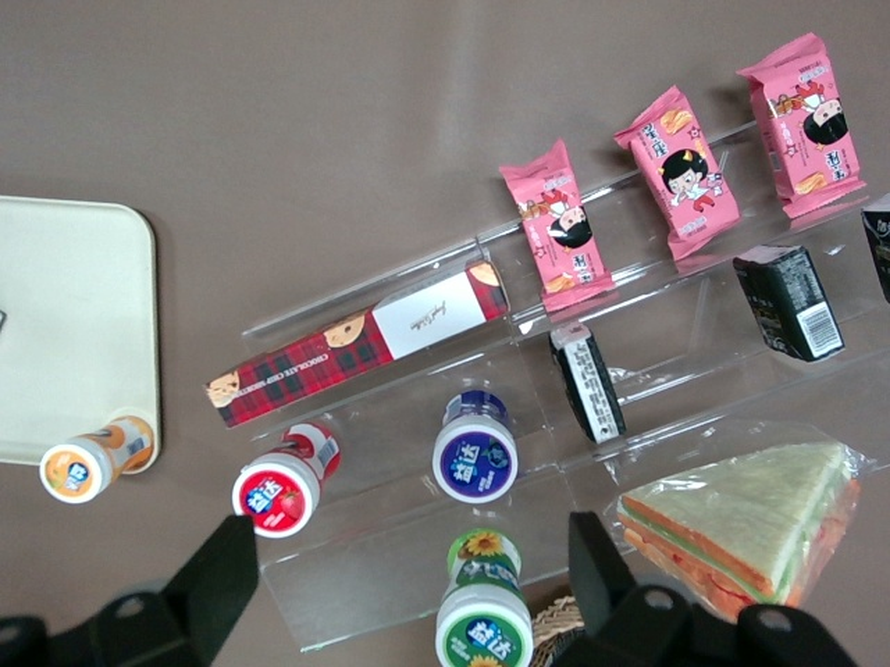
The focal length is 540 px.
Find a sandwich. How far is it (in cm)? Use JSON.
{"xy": [744, 516], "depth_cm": 28.9}
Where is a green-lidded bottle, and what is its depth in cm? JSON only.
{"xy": [481, 612], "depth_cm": 29.2}
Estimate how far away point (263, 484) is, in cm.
35.2
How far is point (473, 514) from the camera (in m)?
0.370
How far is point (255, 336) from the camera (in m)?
0.513
